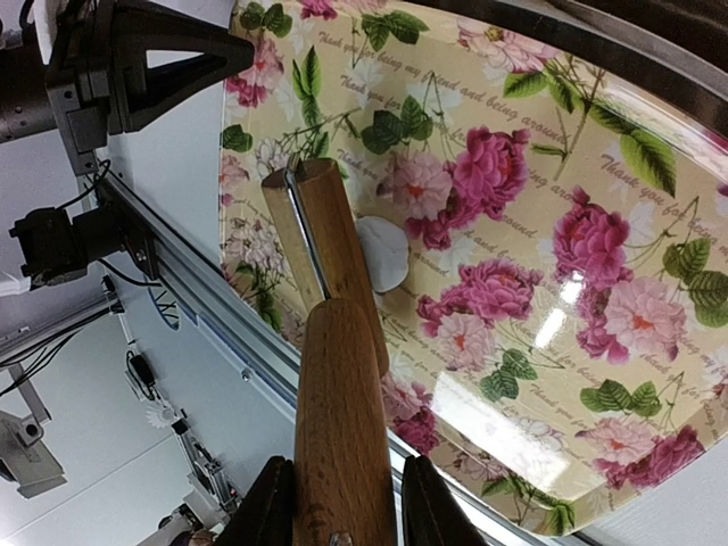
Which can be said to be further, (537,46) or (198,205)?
(198,205)

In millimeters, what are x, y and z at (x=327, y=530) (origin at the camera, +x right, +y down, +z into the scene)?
(-6, 52, 68)

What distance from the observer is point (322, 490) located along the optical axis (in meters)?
0.075

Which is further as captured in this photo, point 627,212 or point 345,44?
point 345,44

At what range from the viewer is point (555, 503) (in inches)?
7.12

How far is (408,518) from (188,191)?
318 mm

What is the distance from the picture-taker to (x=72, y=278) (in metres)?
0.390

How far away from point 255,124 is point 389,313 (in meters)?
0.137

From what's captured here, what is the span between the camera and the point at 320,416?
3.68 inches

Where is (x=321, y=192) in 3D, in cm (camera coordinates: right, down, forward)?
(-1.2, -2.9, 13.8)

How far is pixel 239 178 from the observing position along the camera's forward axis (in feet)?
0.814

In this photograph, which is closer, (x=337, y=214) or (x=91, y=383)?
(x=337, y=214)

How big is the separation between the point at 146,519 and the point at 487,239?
6.719 ft

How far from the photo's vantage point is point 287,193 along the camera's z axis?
13.4 centimetres

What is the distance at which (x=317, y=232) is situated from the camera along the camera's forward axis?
140 millimetres

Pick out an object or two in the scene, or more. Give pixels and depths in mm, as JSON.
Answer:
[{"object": "rolling pin", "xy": [328, 245], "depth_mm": 143}, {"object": "floral board", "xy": [546, 239], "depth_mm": 136}]

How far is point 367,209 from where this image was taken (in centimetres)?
19.0

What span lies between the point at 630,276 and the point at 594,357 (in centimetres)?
3.9
